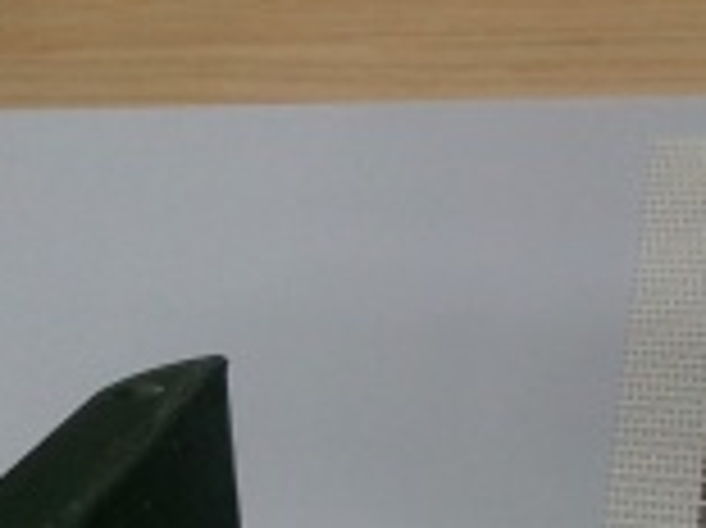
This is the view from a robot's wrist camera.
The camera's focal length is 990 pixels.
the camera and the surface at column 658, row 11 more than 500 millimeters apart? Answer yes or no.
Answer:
no
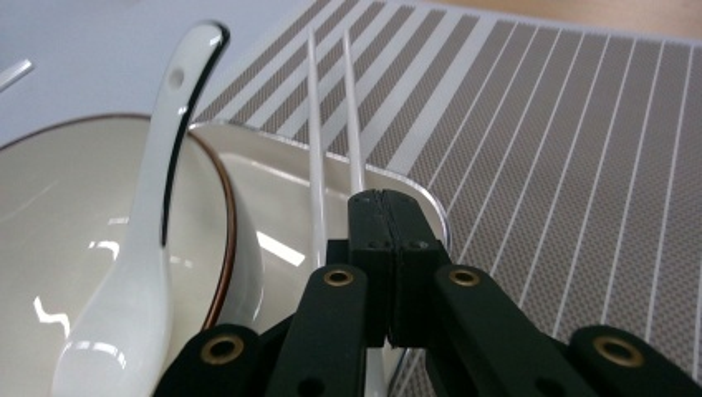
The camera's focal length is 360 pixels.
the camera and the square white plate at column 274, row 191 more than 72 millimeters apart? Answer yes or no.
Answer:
yes
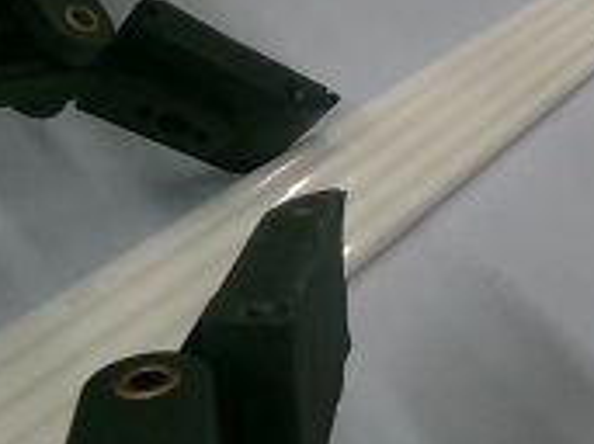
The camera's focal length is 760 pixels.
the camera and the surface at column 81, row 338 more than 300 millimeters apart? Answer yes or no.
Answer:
no
